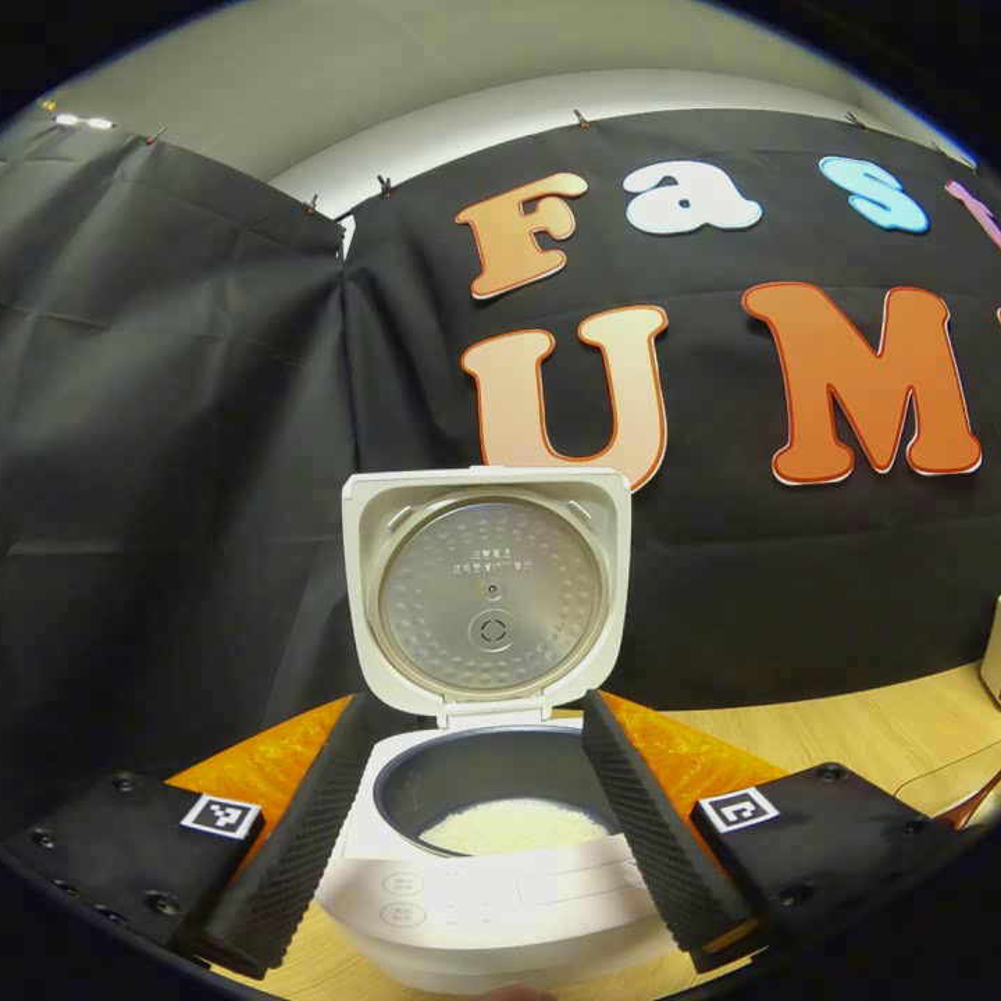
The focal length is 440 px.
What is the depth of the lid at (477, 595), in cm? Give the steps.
Actual span ≈ 23.9 cm
Edge pixels: (351, 602), (626, 589)
Span in the image = √((626 - 351)² + (602 - 589)²) = 275 px
Depth = focal length × actual span / span in the image = 440 × 23.9 / 275 = 38.2 cm
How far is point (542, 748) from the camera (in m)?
0.343
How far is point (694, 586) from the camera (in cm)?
56.4
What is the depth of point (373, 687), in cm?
36.8
